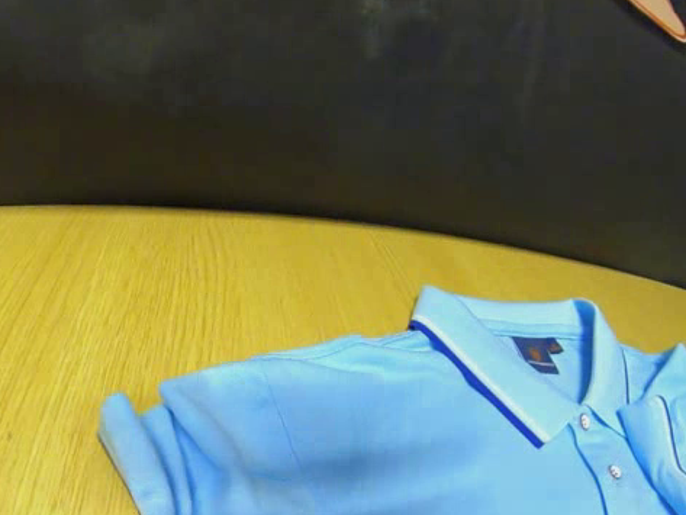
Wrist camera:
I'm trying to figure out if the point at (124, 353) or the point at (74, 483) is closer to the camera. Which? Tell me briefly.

the point at (74, 483)

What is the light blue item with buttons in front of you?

It is a short-sleeved polo shirt.

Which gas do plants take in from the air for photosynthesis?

Carbon dioxide

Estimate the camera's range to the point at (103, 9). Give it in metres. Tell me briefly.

It's roughly 0.202 m from the lens.

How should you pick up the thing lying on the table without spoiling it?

Pinch the fabric gently at the shoulders and lift slowly so it doesn't snag or crease.

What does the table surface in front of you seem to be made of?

It seems to be made of wood, or something with a wood-grain finish.

